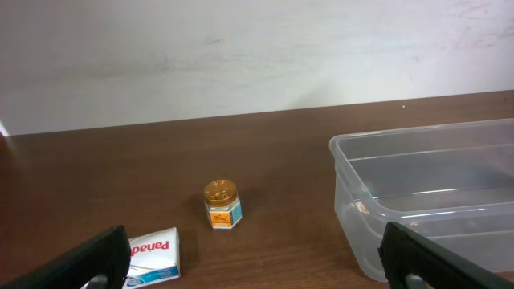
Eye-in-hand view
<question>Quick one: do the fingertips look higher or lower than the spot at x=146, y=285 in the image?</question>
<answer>Higher.</answer>
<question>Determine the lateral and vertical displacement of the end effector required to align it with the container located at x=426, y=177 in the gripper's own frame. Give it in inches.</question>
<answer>8 to the right; 4 down</answer>
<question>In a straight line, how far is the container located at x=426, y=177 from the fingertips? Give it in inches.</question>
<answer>12</answer>
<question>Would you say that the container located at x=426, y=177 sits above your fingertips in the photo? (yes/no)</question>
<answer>Yes.</answer>
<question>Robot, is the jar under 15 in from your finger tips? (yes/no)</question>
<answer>Yes.</answer>
